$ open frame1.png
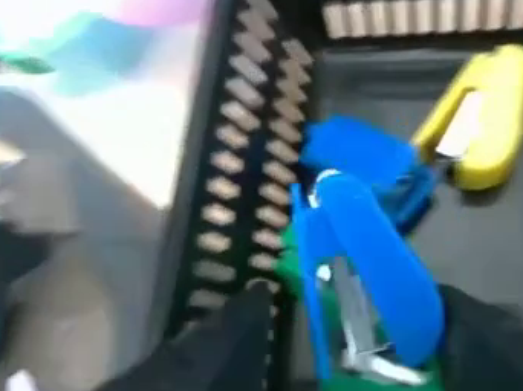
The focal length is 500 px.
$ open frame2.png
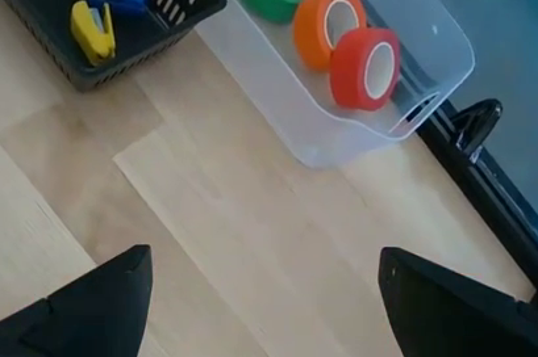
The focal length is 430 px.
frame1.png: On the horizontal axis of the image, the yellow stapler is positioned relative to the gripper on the right.
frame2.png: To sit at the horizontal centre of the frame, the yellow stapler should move right.
